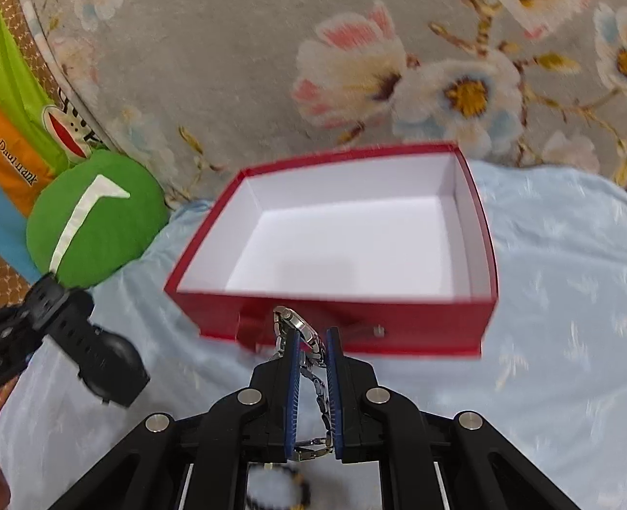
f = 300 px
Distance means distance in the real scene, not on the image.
- Distance, the spot at [515, 161] to the spot at [514, 242]? Roughly is fine.
- 185 mm
- Could you work out the distance between the spot at [515, 240] and the spot at [216, 351]? Roughly is fine.
- 399 mm
- Depth comparison between the spot at [514, 242] and the spot at [324, 165]: which is farther?
- The spot at [324, 165]
- How far is the spot at [250, 424] located from the spot at [472, 65]? Roughly is fine.
- 449 mm
- depth from camera for the spot at [515, 240]
Roughly is fine.
- 328 mm
- Pick the farther one: the spot at [515, 161] or the spot at [216, 351].
- The spot at [515, 161]
